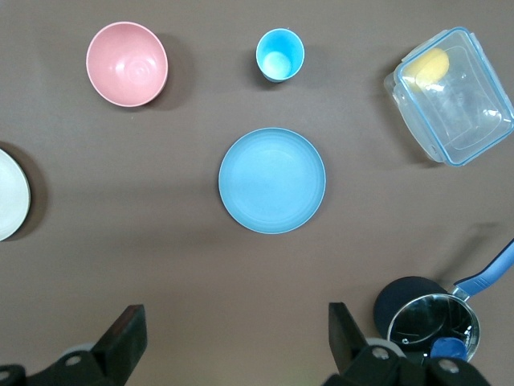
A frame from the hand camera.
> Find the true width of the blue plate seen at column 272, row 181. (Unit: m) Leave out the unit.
0.20
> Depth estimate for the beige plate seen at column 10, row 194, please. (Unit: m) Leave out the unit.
0.58
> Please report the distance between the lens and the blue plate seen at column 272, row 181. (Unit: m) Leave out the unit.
0.59
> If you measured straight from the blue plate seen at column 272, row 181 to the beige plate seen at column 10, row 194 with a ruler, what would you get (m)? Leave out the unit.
0.49
